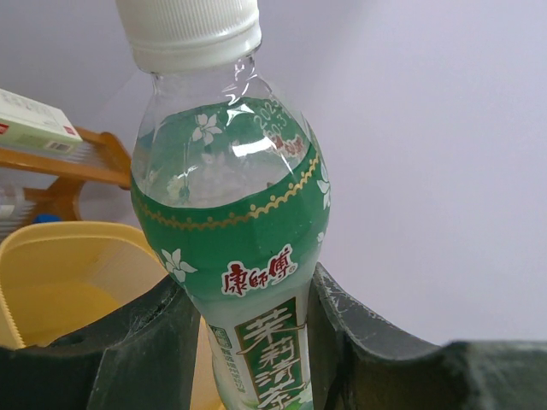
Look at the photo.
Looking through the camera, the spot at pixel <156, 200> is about 8.5 centimeters away.
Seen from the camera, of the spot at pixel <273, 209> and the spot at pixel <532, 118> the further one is the spot at pixel <532, 118>.
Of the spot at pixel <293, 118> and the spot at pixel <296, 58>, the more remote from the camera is the spot at pixel <296, 58>.
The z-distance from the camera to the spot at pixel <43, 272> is 39.2 centimeters.
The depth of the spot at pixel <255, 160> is 8.3 centimeters.
